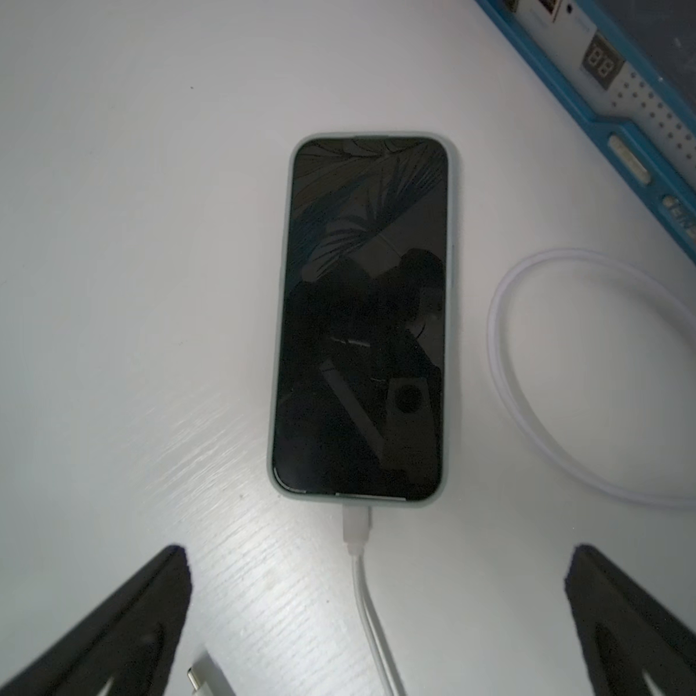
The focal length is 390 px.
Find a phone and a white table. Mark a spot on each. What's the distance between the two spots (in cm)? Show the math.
Phone: at (359, 312), depth ≈ 16.8 cm
White table: at (10, 301), depth ≈ 18.7 cm
Gap across the image ≈ 16.9 cm
Depth gap = 18.7 - 16.8 = 1.9 cm
Distance = √(gap across the image² + depth gap²) = √(16.9² + 1.9²) = 17.0 cm
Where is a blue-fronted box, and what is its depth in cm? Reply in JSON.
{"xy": [673, 151], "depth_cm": 15.0}
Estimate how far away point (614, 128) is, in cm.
16.7
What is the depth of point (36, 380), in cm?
18.0
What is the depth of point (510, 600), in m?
0.155
